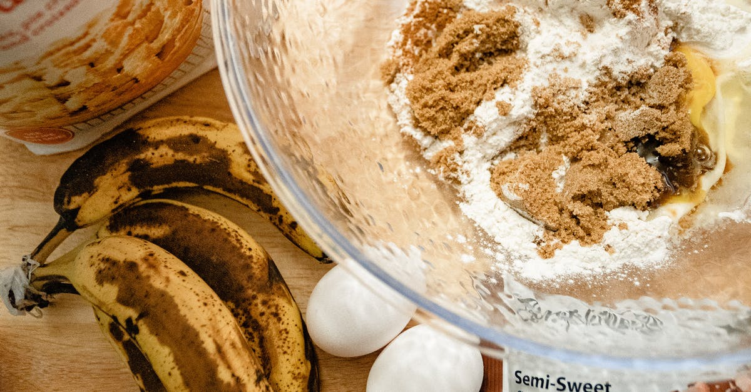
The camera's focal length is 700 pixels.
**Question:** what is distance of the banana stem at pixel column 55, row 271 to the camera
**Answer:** 0.331m.

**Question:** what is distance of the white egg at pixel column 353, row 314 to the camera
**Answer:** 0.334m.

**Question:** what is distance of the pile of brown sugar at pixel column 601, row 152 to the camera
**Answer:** 0.335m.

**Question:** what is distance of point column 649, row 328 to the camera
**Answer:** 0.291m.

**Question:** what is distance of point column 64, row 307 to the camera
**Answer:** 0.360m.

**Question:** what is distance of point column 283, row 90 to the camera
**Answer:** 0.305m.

